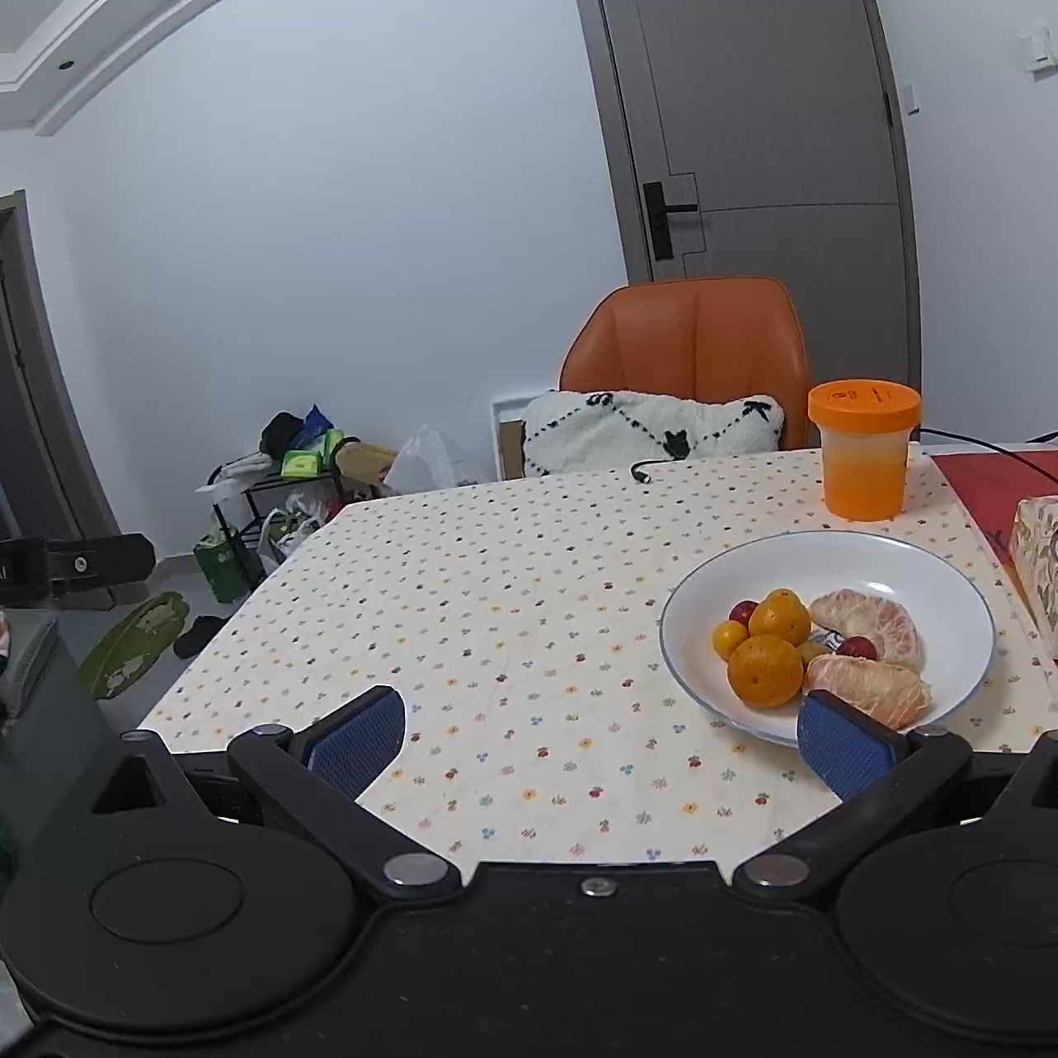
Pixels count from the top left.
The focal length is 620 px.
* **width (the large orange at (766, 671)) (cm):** 4.4
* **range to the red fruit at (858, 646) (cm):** 33.7
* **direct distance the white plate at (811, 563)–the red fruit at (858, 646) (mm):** 103
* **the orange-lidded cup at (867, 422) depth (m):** 0.463
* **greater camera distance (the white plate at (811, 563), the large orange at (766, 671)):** white plate
